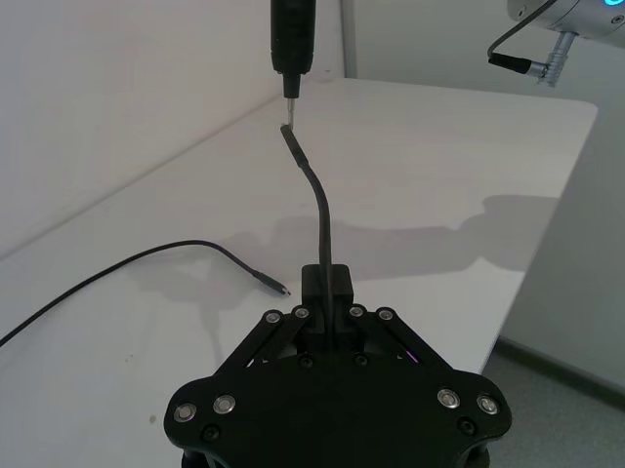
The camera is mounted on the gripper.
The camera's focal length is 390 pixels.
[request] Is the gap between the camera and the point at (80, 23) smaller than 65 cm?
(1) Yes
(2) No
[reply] (1)
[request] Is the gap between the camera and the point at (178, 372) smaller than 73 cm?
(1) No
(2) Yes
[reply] (2)
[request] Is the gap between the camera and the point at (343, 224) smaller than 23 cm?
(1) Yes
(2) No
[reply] (2)
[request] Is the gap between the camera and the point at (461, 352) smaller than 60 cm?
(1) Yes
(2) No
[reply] (1)
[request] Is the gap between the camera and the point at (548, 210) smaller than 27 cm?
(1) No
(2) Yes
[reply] (1)
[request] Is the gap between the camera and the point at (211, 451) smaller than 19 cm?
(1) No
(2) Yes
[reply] (2)
